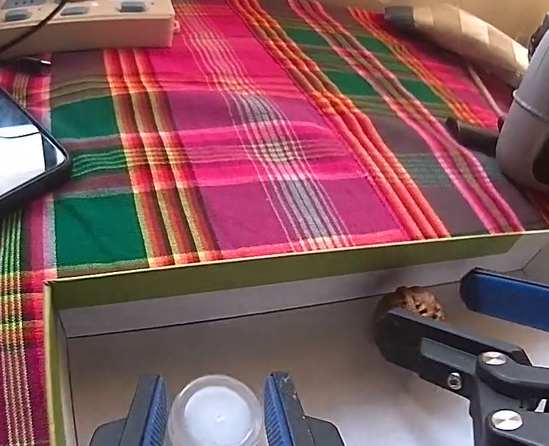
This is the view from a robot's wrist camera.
| lens-to-point at (138, 231) distance | 17.4 centimeters |
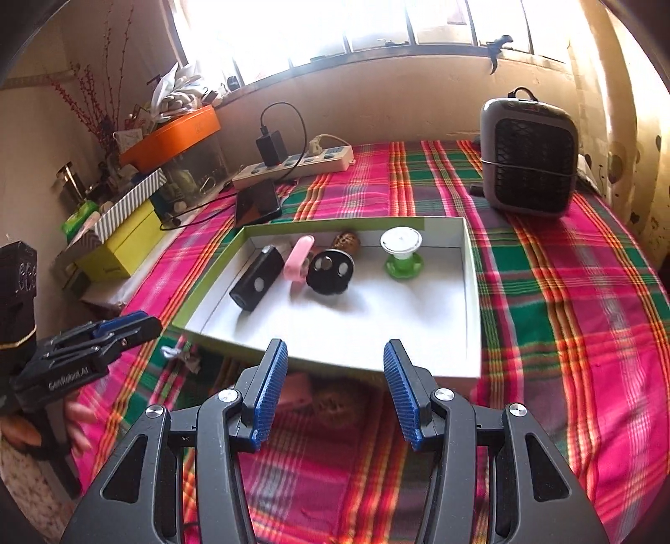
| lens-to-point at (249, 365) distance | 19.5 centimeters |
